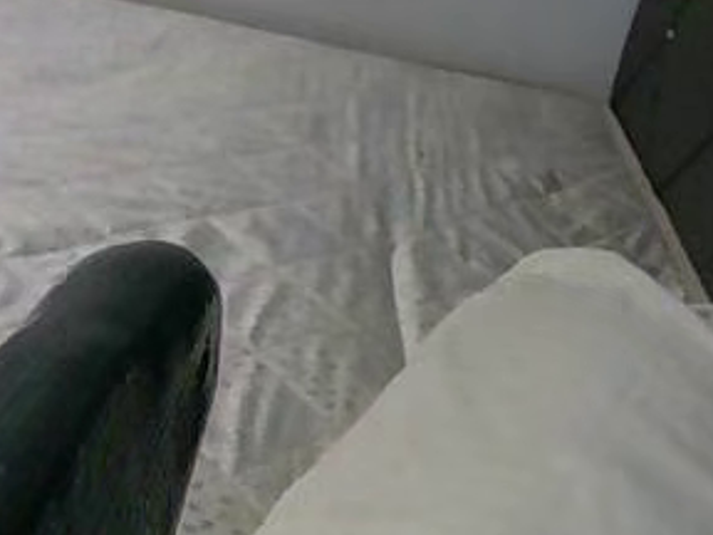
Which has the lower depth value, the spot at (233, 508) or the spot at (174, 45)? Reply in plain English.
The spot at (233, 508) is nearer.
Now find how far the spot at (233, 508) is from the spot at (583, 201). Reply in plain English.
My estimate is 24 inches.
How much distance separates the camera from the spot at (709, 18)? Reply in plain English.
Looks like 42 inches.
At what distance from the camera does the spot at (583, 201) appear? Reply in plain English.
About 43 inches from the camera.
So how far away from us is the spot at (95, 320) in this picture? Reply in plain English.
The camera is 3 inches from the spot at (95, 320).
Estimate how far from the lens the spot at (6, 157) is. Reply in plain English.
The spot at (6, 157) sits about 37 inches away.
Find the distance between the spot at (518, 456) and the camera. Reply in plain English.
Roughly 19 inches.
